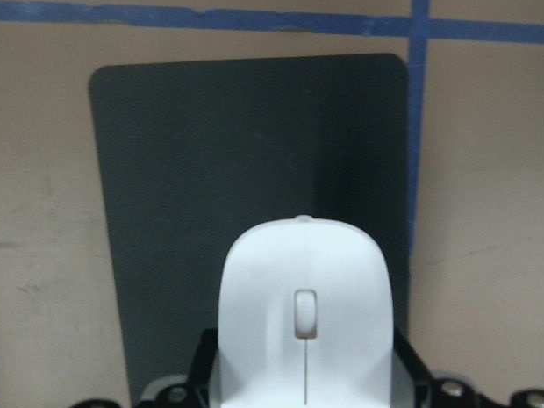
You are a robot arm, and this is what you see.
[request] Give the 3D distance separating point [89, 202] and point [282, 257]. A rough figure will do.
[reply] about 5 inches
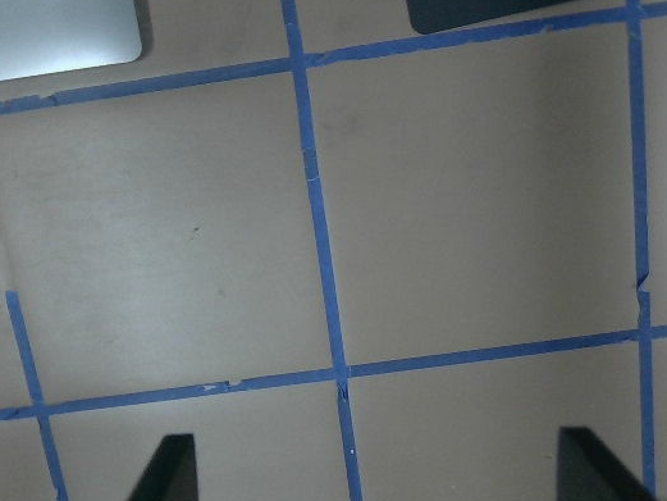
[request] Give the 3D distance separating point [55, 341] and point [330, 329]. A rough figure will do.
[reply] about 9 inches
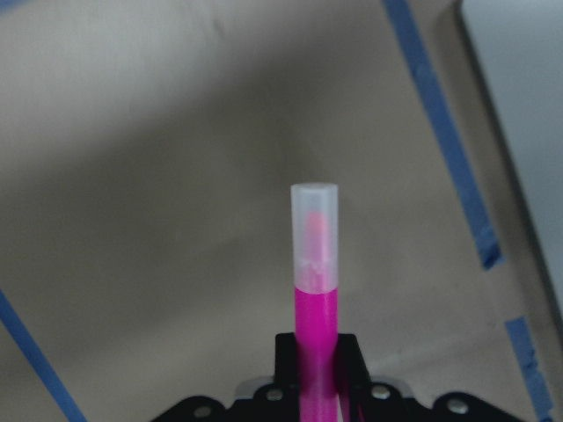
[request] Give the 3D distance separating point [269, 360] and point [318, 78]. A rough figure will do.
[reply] about 6 inches
